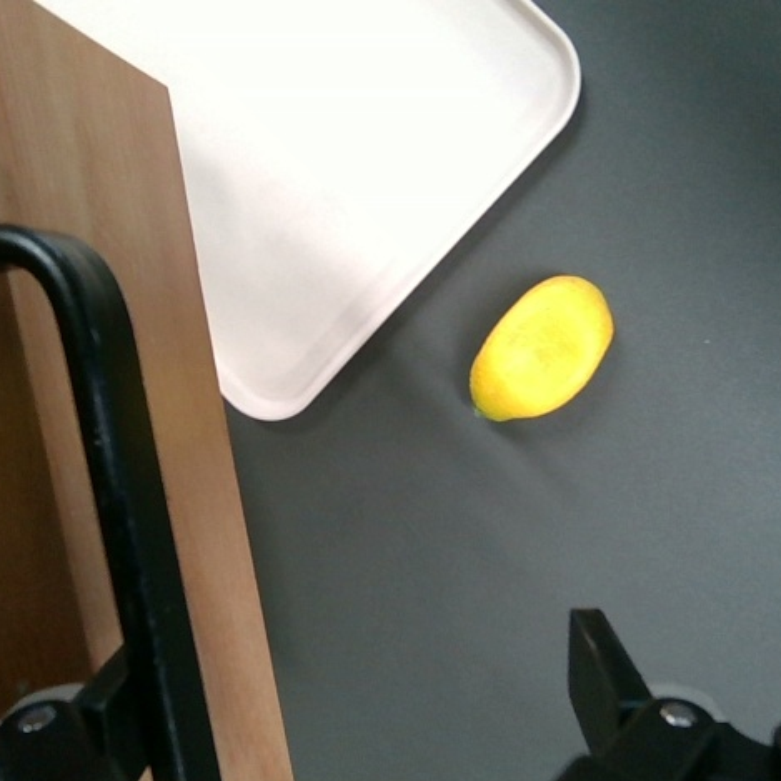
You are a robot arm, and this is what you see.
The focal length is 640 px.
Q1. Is the yellow lemon near [545, 345] within a radius of 3.2 in around the gripper fingertips? True or false?
A1. False

Q2. How far ahead, along the approach direction, is the beige tray near [357, 150] from the gripper fingers in inches?
A2. 9.0 in

Q3. what is distance of the handle near [125, 498] to the camera
I need it in inches.
A3. 4.3 in

Q4. What left/right and up/down correction puts the beige tray near [357, 150] dead ahead of the jaws in inches?
A4. Left: 0.9 in, then up: 6.5 in

Q5. The gripper should point straight at the handle near [125, 498]. How far must it move in each in-plane direction in inches?
A5. Left: 1.5 in, then up: 1.7 in

